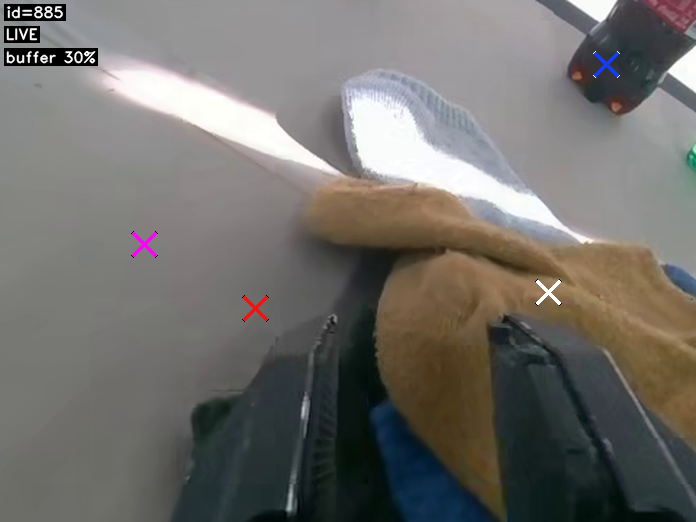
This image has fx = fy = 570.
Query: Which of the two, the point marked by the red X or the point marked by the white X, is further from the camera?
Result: Between the point marked by the red X and the point marked by the white X, the object deeper in the scene is the point marked by the red X.
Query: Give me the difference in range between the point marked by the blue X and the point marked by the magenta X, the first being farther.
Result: Seen from the camera, the point marked by the blue X lies further off than the point marked by the magenta X by about 25.7 centimeters.
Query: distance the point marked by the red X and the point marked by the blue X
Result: From the point marked by the red X to the point marked by the blue X it is 37.4 centimeters.
